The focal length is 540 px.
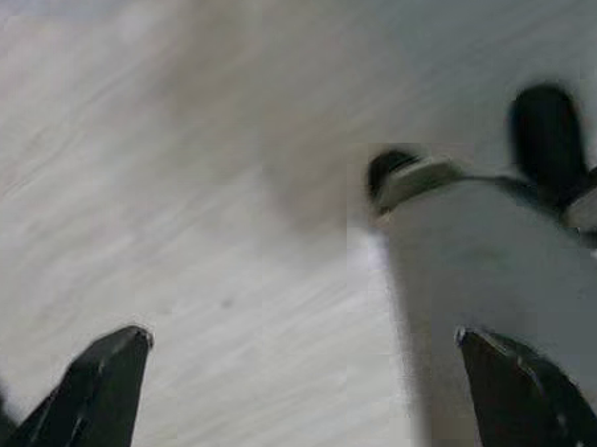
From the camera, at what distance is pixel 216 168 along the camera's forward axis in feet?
1.951

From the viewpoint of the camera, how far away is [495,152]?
574 millimetres

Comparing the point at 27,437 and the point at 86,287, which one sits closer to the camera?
the point at 27,437

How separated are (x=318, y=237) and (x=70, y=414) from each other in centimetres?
52.4

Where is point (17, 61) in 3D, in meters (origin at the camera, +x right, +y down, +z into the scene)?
(-0.314, -0.182, 0.595)

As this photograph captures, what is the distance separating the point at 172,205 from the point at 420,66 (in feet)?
0.989

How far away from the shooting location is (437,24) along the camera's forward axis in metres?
0.552

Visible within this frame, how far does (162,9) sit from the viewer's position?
0.569 metres

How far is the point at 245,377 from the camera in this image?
637 millimetres

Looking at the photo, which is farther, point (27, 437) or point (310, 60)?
point (310, 60)

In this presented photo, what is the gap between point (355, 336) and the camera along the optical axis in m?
0.613

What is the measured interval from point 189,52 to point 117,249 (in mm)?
237

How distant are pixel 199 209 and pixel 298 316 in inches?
6.52

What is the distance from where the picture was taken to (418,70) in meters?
0.560

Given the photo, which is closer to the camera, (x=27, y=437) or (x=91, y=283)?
(x=27, y=437)

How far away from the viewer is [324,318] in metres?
0.613

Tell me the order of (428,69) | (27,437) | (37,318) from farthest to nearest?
(37,318)
(428,69)
(27,437)

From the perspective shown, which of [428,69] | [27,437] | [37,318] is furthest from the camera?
[37,318]

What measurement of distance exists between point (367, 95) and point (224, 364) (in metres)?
0.345

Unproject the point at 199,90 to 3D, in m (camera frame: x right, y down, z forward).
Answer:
(-0.107, -0.142, 0.581)

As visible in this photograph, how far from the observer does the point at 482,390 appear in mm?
105

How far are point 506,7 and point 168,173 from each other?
0.383m

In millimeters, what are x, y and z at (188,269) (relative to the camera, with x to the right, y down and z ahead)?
(-127, 53, 618)
